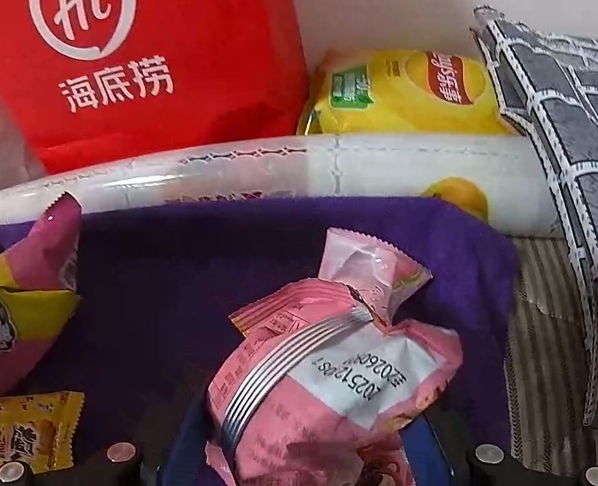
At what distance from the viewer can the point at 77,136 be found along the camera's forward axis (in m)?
0.259

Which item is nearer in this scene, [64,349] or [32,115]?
[64,349]

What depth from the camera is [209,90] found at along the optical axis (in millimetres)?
219

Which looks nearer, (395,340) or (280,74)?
(395,340)

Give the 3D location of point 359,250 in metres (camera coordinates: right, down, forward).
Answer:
(0.028, 0.003, 0.177)

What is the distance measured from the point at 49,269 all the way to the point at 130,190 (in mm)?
67

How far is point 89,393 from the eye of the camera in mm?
174

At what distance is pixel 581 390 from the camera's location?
145 millimetres

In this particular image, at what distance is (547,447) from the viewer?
13.2cm

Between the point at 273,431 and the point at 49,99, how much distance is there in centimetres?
28.0

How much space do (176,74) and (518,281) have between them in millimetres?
230

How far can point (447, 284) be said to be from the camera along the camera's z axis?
6.34 inches

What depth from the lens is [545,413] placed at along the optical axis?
14.3 centimetres

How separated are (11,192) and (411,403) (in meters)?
0.300

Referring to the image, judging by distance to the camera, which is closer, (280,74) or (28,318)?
(28,318)

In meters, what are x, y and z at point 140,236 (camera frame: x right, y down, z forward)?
(-0.095, -0.005, 0.220)

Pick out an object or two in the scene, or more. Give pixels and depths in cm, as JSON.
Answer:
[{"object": "pink pastry pack", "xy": [329, 404], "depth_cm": 7.9}, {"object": "purple cloth", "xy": [183, 277], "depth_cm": 21.2}]

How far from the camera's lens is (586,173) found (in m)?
0.129
